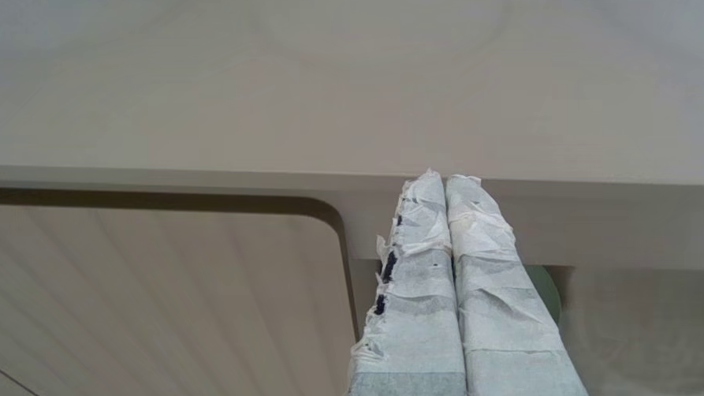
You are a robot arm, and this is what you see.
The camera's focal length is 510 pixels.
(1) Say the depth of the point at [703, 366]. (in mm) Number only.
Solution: 593
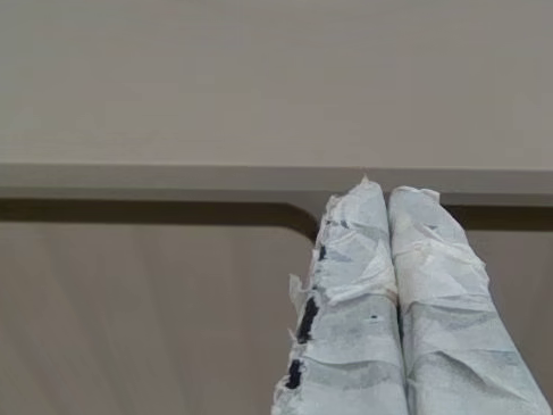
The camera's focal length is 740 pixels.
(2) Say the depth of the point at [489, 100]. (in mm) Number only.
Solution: 325
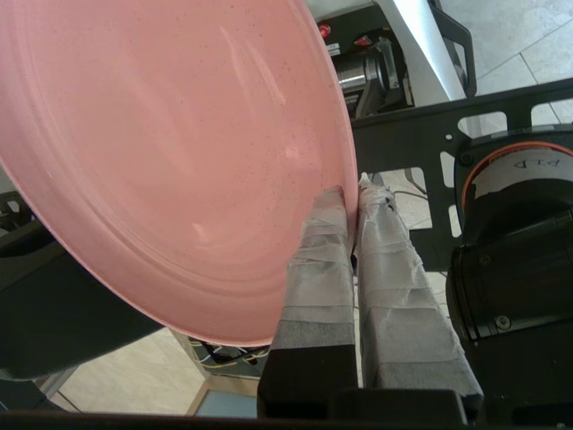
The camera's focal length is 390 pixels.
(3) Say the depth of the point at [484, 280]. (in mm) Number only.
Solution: 188
